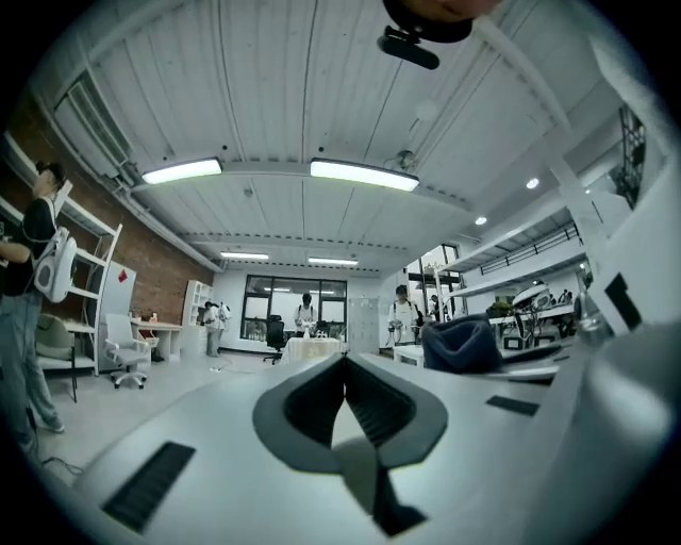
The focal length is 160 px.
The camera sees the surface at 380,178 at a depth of 1.52 metres.
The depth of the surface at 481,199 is 1.93 metres.
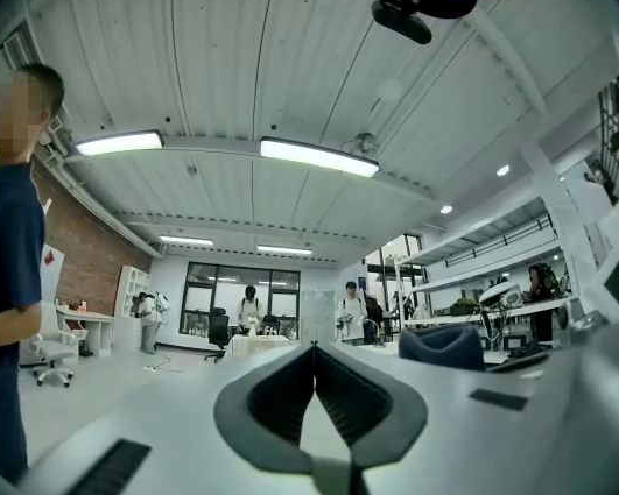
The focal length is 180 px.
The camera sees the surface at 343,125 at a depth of 1.58 metres.
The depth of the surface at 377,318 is 5.12 metres.
